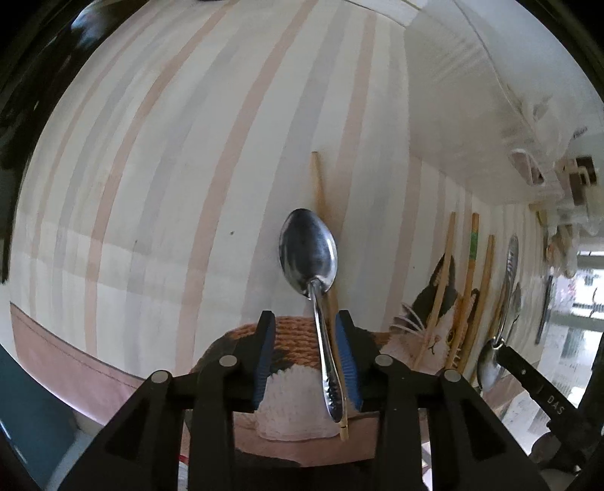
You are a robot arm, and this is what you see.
the spot at pixel (403, 227) distance from lens: 8.1 inches
the spot at pixel (296, 107) camera depth: 6.8 inches
the spot at pixel (258, 90) depth value: 6.5 inches
range to the spot at pixel (281, 346): 7.2 inches
